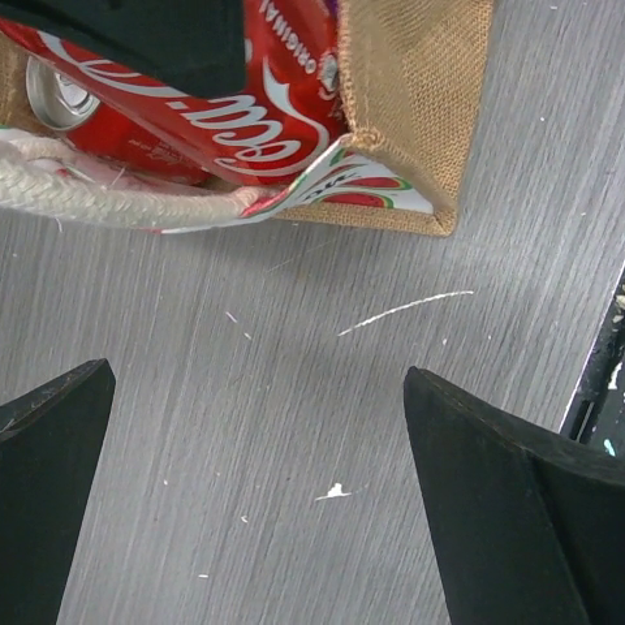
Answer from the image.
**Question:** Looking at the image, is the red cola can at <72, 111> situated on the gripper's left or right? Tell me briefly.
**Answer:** Left, that's it.

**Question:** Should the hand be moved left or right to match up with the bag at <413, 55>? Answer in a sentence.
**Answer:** Pretty sure it's right.

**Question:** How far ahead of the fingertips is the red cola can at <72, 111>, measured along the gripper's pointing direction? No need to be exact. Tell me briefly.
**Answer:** Approximately 15 cm.

